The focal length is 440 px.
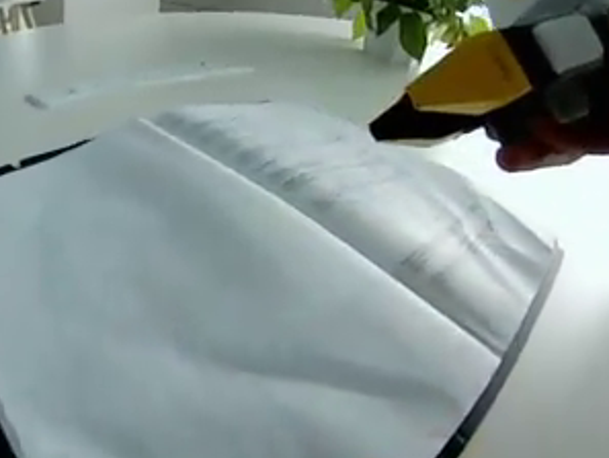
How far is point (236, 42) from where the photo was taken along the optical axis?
29.05 inches

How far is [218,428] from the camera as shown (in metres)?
0.14

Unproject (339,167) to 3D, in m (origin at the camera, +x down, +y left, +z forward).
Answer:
(-0.045, -0.026, 0.317)

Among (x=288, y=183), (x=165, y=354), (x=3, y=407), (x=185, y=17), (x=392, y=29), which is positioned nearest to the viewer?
(x=3, y=407)

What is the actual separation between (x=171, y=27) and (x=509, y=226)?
76.7 cm

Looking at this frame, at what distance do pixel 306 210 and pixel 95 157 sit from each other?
150 mm

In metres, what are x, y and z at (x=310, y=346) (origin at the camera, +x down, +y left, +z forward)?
(0.048, -0.003, 0.176)

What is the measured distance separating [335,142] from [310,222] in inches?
5.51

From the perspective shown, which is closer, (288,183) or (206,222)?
(206,222)

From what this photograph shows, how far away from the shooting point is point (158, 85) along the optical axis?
0.45m

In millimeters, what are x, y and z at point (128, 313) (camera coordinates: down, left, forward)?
(35, 74, 170)

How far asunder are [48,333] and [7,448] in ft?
0.18

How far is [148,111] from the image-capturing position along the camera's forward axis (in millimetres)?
375

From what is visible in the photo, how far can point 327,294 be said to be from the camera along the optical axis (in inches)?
7.97

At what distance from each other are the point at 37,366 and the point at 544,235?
383 millimetres

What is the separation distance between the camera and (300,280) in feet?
0.68

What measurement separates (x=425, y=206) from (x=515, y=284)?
8.4 centimetres

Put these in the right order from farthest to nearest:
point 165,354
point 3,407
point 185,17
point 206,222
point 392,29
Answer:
point 185,17 → point 392,29 → point 206,222 → point 165,354 → point 3,407

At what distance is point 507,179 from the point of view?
1.406 ft

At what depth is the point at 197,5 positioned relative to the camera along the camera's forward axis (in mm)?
3146

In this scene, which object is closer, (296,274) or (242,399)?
(242,399)

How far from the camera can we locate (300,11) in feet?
9.01

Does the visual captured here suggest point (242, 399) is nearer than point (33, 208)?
Yes
